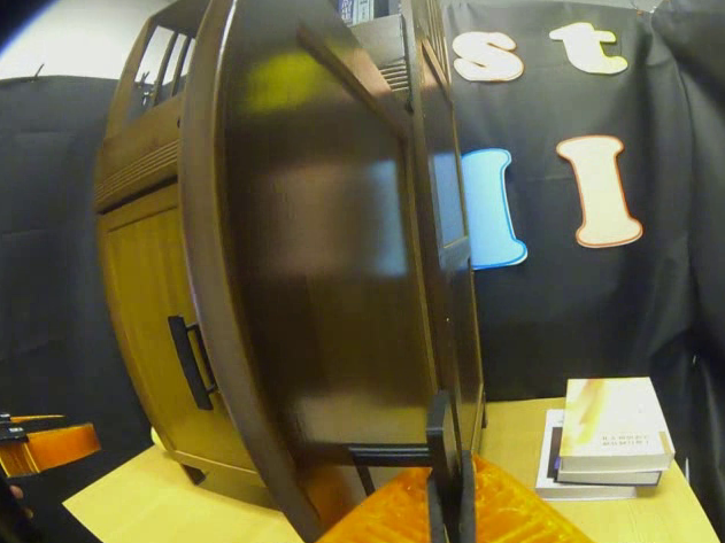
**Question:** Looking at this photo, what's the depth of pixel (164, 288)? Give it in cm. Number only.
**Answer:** 47.4

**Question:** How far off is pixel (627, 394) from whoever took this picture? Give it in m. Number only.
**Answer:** 0.494

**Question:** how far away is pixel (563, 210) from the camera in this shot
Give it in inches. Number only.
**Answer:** 30.7

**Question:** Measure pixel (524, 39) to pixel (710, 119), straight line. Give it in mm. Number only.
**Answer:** 579

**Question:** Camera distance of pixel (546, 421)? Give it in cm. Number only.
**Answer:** 64.4

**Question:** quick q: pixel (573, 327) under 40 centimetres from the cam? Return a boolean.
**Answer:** False

